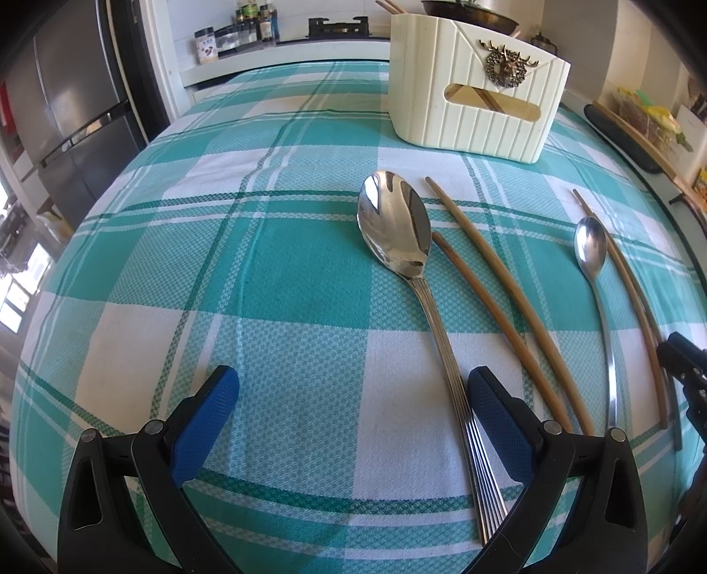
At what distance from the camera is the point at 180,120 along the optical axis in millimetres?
314

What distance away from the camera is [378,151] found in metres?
0.21

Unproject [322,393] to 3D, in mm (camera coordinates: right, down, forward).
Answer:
(-12, 42, 107)

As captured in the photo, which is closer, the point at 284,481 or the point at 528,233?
the point at 284,481

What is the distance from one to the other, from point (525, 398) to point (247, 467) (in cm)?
12.5

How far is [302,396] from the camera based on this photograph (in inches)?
4.18

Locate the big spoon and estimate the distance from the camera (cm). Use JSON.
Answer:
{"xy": [395, 225], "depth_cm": 13.7}

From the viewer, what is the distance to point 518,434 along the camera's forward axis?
6.3 cm

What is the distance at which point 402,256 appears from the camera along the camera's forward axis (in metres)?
0.14

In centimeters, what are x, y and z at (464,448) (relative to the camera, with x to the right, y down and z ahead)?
(4.7, 6.4, 9.2)

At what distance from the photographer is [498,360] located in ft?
0.37

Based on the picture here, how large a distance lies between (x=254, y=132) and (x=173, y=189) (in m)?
0.11

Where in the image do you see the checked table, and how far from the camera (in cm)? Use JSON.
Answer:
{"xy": [274, 247], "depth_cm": 15.1}

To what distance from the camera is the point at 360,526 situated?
0.250ft

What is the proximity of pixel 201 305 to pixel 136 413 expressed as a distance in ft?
0.23

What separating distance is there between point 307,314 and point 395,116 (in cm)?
21.7

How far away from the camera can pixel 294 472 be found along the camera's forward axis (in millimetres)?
89

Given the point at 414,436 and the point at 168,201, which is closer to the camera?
the point at 414,436

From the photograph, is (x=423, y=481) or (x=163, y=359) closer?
(x=423, y=481)
